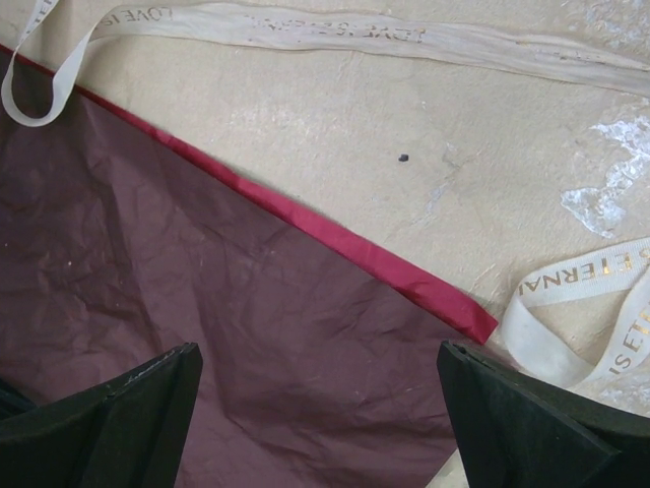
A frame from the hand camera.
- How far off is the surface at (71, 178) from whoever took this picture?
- About 33.5 cm.
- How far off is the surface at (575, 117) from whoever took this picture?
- About 22.2 cm.
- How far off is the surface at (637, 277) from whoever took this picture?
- About 22.6 cm.
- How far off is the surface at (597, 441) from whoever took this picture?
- About 6.3 cm.
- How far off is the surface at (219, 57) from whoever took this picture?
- About 27.9 cm.
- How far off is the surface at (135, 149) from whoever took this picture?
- About 30.7 cm.
